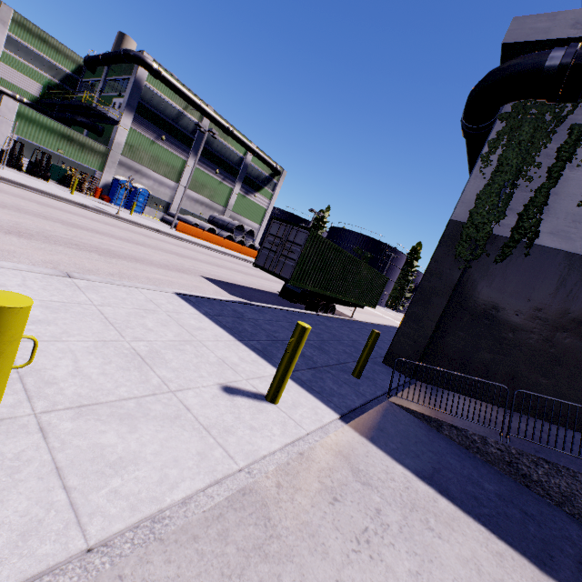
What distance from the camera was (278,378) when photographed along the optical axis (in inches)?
159

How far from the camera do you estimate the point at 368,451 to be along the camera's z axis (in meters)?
3.97

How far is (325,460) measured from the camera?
3.39m

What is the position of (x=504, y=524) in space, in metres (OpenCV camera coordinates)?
(2.66, 2.90, 3.62)

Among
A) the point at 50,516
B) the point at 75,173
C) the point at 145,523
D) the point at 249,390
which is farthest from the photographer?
the point at 75,173

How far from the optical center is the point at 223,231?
123 feet

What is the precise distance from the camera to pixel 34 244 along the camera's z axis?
7461 millimetres

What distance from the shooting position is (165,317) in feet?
18.1

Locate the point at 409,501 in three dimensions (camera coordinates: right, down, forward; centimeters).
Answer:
(134, 239, 330)

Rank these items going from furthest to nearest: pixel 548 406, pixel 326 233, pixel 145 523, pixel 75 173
pixel 326 233 → pixel 75 173 → pixel 548 406 → pixel 145 523

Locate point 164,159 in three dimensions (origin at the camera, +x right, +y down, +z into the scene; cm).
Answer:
(-1475, -1528, 3384)

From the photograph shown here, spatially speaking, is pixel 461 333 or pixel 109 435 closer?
pixel 109 435

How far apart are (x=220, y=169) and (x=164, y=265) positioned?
107ft

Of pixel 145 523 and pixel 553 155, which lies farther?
pixel 553 155

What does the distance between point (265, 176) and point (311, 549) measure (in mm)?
48666

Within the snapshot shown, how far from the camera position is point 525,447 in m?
5.15

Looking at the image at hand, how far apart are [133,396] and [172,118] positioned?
38219 millimetres

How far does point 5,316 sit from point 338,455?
350 centimetres

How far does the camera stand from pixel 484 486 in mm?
4332

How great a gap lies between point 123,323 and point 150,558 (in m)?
3.52

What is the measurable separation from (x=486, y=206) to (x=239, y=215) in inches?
1593

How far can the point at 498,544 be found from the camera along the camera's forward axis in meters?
3.21

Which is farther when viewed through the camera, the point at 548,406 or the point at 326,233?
the point at 326,233
